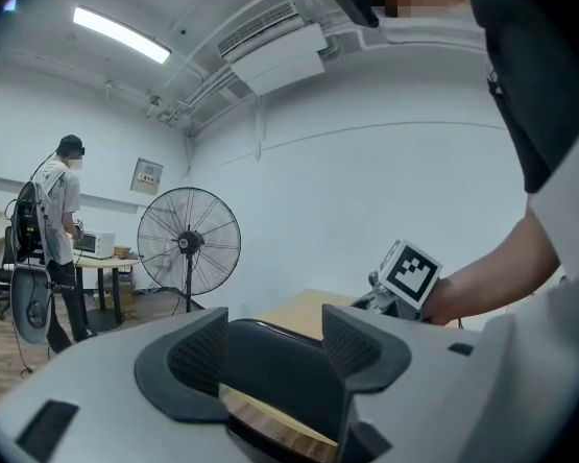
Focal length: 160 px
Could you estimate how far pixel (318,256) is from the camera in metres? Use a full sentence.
Judging by eye, pixel (318,256) is 1.30 meters from the camera.
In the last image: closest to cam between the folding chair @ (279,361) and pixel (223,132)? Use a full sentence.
Of the folding chair @ (279,361) and pixel (223,132), the one in front from the camera's view is the folding chair @ (279,361).
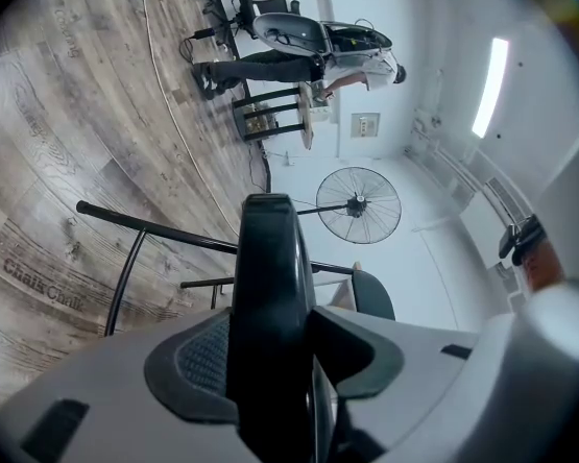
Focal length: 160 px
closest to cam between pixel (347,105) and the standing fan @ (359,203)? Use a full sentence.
For pixel (347,105) versus the standing fan @ (359,203), closer to the camera is the standing fan @ (359,203).
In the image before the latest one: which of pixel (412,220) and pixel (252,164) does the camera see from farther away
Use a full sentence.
As for pixel (412,220) and pixel (252,164), the farther away is pixel (252,164).
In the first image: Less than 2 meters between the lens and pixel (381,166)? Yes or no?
Yes
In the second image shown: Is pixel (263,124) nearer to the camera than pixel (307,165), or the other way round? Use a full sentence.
Between pixel (307,165) and pixel (263,124), the one closer to the camera is pixel (263,124).
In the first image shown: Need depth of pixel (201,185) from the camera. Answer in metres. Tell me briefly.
The range from the camera to pixel (201,185) is 2.27 meters.
